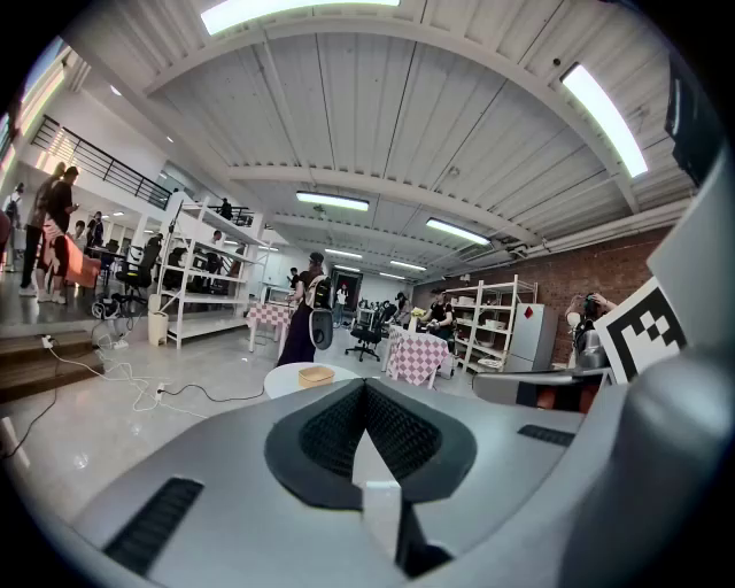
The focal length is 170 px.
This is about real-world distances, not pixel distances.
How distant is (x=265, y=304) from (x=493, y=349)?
404.5 centimetres

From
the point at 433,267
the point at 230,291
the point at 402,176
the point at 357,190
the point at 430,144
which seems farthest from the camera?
the point at 433,267

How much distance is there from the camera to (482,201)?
82.67 inches

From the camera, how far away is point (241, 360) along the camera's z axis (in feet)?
6.182

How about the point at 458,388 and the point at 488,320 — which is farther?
the point at 488,320

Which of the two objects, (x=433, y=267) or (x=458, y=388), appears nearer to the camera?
(x=458, y=388)

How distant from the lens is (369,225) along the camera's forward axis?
3.921m

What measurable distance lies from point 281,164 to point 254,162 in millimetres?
483

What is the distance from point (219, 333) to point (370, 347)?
3044 millimetres

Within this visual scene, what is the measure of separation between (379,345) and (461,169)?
12.693 ft

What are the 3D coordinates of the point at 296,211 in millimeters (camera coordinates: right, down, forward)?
(-1605, -2074, 3755)

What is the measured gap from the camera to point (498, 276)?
330.8 centimetres

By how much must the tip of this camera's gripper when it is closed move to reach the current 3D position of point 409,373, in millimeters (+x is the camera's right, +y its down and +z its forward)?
(524, 832, 1774)

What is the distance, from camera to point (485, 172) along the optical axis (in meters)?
1.581

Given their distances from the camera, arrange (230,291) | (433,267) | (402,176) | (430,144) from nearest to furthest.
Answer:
1. (430,144)
2. (402,176)
3. (230,291)
4. (433,267)

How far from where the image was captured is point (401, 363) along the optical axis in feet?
6.199

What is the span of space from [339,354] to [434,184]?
3.145m

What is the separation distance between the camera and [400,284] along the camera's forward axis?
17.417ft

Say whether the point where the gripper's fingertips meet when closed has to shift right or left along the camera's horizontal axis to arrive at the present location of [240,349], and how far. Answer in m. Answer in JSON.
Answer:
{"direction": "left", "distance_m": 1.798}

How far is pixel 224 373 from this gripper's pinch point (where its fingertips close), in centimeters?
214.1

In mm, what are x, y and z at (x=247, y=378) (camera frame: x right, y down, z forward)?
(-1240, 861, 1547)

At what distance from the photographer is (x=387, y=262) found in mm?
5090

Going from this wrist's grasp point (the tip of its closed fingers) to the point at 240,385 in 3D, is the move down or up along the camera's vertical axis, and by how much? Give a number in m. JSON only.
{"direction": "down", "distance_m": 0.807}

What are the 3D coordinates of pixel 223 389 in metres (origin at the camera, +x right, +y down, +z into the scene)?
(-1.282, 0.843, 1.212)

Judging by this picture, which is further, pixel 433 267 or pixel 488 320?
pixel 433 267

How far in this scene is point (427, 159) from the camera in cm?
166.9

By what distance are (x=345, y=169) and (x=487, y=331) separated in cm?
410.3
